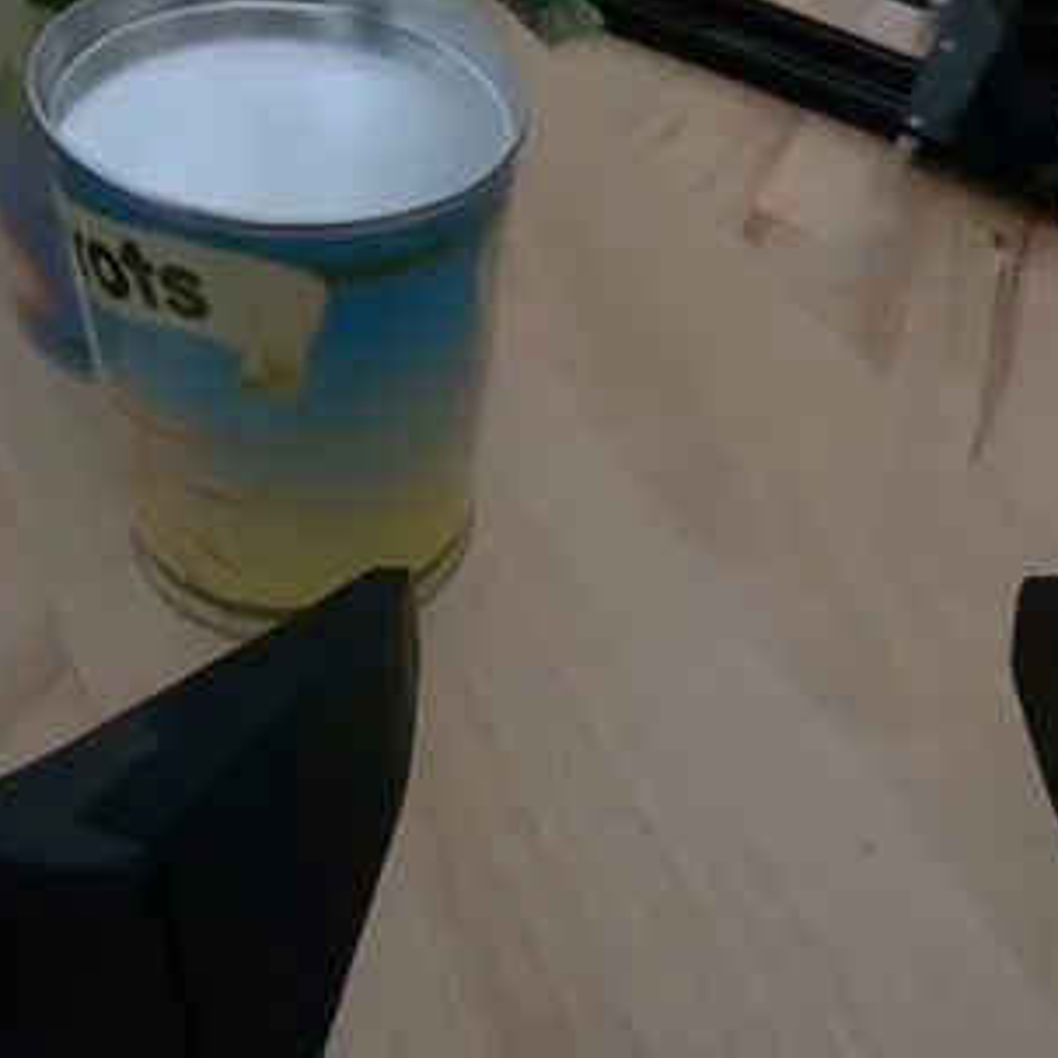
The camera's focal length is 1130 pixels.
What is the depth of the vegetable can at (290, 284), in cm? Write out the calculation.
True size ~ 6.1 cm
Endpoints: (87, 322), (496, 246)
Size in pixels = sqrt((496 - 87)**2 + (322 - 246)**2) = 416 px
Distance from the camera = focal length * true size / size in pixels = 1130 * 6.1 / 416 = 16.6 cm
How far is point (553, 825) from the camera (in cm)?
20.0
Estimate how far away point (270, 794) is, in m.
0.07
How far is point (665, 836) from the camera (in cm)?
20.4
